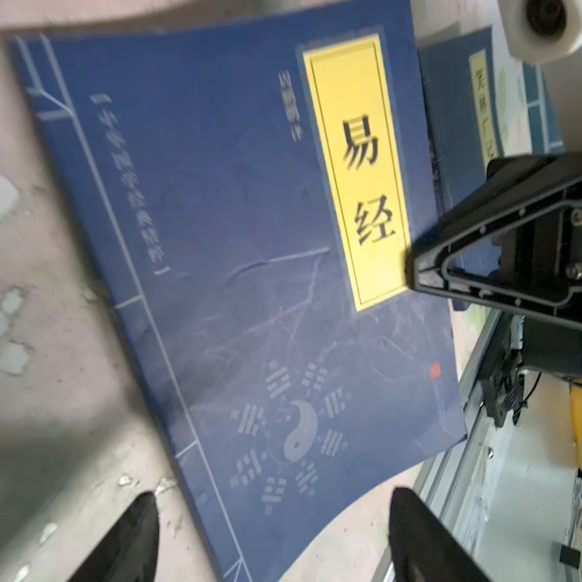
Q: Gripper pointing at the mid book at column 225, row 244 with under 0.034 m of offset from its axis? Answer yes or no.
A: No
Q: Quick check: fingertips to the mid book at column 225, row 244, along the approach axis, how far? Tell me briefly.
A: 0.051 m forward.
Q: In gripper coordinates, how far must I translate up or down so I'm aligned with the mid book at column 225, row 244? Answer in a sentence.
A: It's 0.045 m up in the gripper's frame.
